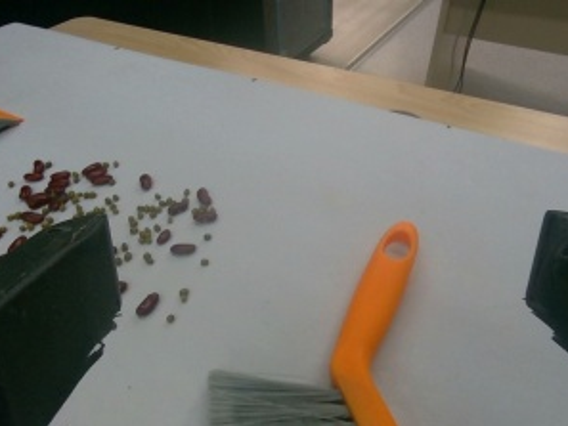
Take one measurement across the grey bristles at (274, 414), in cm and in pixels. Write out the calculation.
Real size ≈ 6.5 cm
Edge pixels: (209, 414), (349, 414)
Apparent size = 349 - 209 = 140 px
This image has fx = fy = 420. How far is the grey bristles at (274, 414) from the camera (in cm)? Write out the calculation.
Depth = focal length × real size / apparent size = 420 × 6.5 / 140 = 19.5 cm
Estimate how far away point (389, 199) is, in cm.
30.0
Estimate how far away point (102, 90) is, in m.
0.426
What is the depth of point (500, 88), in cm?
144.4
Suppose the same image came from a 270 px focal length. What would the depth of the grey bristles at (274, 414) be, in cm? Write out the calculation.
Depth = focal length × real size / apparent size = 270 × 6.5 / 140 = 12.5 cm
